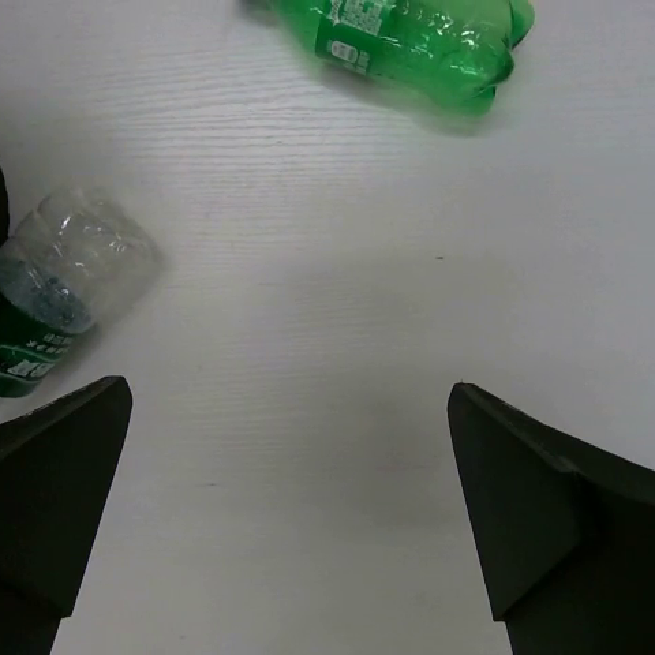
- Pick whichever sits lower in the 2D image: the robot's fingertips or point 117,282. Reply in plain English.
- In the 2D image, the robot's fingertips appear lower than point 117,282.
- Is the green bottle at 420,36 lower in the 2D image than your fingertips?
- No.
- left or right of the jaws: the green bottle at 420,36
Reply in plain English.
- That's right.
